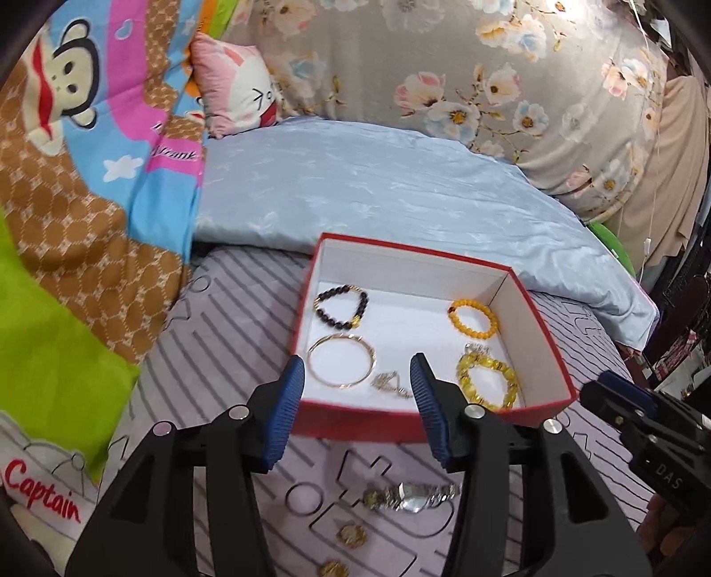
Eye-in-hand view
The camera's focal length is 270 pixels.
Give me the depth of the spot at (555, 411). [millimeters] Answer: 163 millimeters
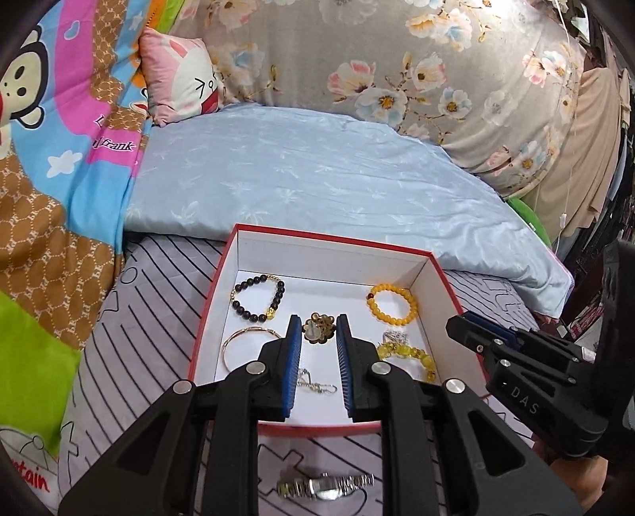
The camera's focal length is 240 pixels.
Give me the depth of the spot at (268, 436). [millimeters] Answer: 149 millimeters
